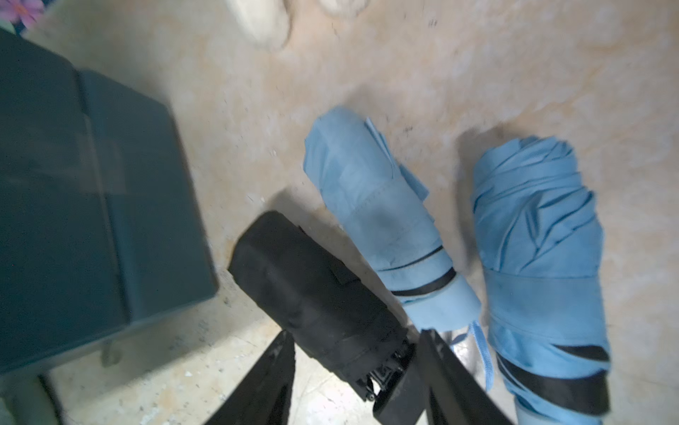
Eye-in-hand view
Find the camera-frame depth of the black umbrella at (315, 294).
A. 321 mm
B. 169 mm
B. 169 mm
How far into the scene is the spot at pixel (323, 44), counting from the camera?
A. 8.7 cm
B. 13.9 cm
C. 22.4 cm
C. 22.4 cm
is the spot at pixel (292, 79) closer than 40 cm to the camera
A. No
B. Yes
B. Yes
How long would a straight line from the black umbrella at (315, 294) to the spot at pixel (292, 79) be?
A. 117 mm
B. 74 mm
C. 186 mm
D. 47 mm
C. 186 mm
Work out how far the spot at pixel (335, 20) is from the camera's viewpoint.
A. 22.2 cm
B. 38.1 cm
A. 22.2 cm
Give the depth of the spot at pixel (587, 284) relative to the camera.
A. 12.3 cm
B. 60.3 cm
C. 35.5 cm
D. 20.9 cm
A. 12.3 cm
